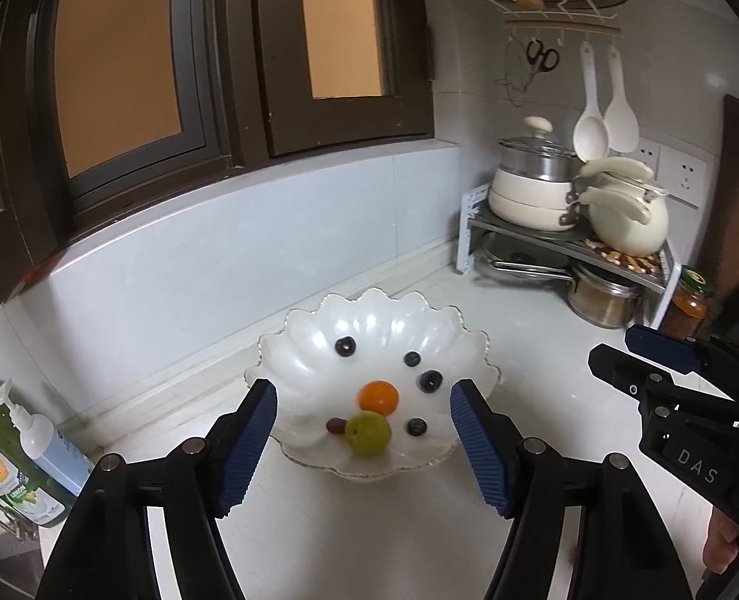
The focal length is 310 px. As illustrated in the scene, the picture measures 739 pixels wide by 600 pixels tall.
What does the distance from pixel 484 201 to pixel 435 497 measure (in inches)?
19.97

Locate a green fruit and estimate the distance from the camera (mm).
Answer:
(368, 433), 286 mm

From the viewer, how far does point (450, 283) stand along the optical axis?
1.941 ft

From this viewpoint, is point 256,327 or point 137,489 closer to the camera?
point 137,489

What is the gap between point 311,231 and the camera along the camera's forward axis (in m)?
0.423

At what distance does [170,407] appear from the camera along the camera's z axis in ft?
1.173

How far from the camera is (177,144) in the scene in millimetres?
364

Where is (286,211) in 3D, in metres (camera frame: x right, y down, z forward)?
(-0.107, -0.114, 0.386)

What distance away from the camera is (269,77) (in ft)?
1.108

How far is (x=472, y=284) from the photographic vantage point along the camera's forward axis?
58.7 cm

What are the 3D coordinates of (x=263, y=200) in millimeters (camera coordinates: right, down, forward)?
(-130, -123, 359)

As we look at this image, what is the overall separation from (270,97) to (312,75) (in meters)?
0.084

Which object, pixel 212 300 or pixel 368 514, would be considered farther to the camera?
pixel 212 300

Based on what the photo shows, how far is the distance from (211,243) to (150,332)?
5.45 inches

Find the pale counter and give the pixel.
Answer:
(545, 415)

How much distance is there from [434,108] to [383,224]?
0.292 meters

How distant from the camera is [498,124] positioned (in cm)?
57.9

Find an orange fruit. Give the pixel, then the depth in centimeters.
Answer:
(378, 396), 33.4 centimeters

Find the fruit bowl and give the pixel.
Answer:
[315, 328]

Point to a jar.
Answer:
[690, 302]

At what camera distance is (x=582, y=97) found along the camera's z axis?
0.357 meters

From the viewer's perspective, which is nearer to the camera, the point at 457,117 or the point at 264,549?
the point at 264,549

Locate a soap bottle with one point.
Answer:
[35, 436]
